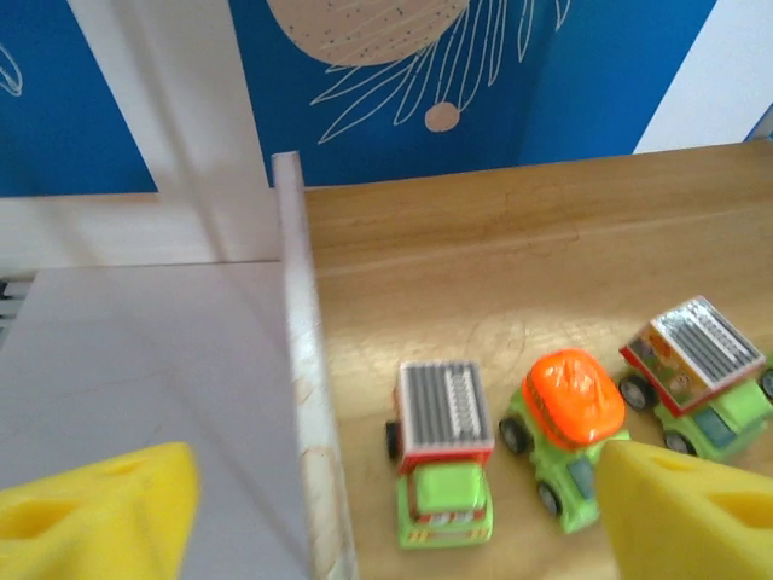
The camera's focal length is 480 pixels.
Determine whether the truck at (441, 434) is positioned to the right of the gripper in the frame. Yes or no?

Yes.

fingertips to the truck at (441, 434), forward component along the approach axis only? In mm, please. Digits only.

37

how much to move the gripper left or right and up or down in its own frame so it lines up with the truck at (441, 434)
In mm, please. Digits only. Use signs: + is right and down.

14, 26

